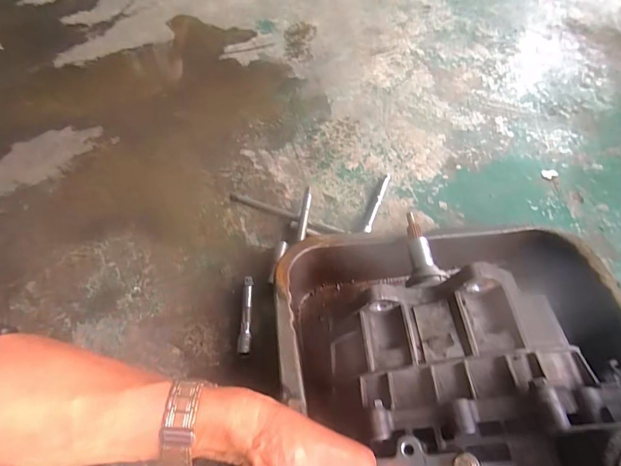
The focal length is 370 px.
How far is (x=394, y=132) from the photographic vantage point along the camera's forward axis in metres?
0.83

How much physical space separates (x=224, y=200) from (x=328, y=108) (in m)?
0.37

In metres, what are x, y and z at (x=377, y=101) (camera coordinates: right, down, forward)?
(0.167, -0.329, 0.916)

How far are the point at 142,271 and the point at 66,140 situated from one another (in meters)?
0.41

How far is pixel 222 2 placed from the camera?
1.30 metres

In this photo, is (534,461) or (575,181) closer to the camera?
(534,461)

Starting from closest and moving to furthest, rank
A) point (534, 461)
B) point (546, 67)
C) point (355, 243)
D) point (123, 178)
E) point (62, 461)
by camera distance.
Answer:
point (62, 461) < point (534, 461) < point (355, 243) < point (123, 178) < point (546, 67)

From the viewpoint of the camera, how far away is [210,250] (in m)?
0.63

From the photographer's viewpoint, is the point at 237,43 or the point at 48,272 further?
the point at 237,43

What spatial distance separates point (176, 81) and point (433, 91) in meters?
0.70

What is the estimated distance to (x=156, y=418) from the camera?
0.732 feet

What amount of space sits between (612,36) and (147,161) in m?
1.38

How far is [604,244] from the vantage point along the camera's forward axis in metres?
0.64

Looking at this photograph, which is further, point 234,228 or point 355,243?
point 234,228

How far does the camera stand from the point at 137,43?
1119 mm

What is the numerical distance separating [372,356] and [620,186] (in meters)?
0.68

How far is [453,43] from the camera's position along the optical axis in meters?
1.10

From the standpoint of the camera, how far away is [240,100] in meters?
0.91

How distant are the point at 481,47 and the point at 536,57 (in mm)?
151

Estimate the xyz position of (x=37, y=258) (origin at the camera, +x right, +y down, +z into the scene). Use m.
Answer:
(-0.453, 0.042, 0.608)

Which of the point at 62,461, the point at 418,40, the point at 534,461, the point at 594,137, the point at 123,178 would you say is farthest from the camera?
the point at 418,40

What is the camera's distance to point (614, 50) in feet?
3.49

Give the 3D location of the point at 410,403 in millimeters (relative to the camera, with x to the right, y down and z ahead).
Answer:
(90, 153, 329)
